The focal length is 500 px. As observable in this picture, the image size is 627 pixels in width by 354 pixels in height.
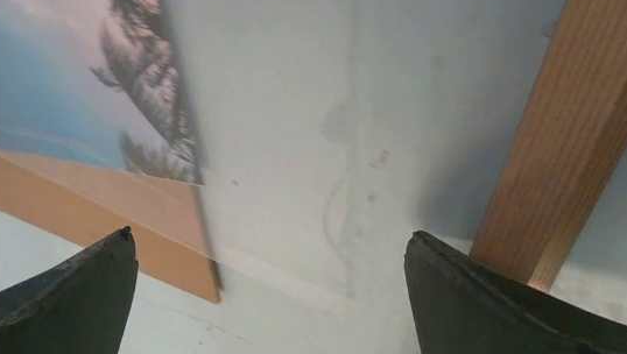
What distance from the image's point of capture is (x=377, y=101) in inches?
5.78

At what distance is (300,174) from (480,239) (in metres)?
0.070

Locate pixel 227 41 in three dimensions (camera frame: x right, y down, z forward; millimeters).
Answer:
(-29, -46, 169)

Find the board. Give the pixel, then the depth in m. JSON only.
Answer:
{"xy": [162, 239], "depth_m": 0.241}

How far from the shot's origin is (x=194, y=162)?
0.202 metres

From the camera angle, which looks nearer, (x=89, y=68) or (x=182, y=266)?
(x=89, y=68)

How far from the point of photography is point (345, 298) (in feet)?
0.622

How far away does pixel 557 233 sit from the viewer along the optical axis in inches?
4.63

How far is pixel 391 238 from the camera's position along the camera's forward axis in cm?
16.5

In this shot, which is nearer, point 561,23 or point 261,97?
point 561,23

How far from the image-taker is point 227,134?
0.617 feet

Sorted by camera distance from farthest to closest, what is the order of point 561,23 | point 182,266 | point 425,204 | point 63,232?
point 63,232, point 182,266, point 425,204, point 561,23

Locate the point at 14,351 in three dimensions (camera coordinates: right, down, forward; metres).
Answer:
(-0.047, 0.028, 0.075)

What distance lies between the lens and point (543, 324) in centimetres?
8.4

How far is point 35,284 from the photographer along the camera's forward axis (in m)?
0.097

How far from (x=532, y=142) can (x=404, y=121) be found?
40mm

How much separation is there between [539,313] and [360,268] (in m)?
0.092

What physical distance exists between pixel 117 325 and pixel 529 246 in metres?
0.104
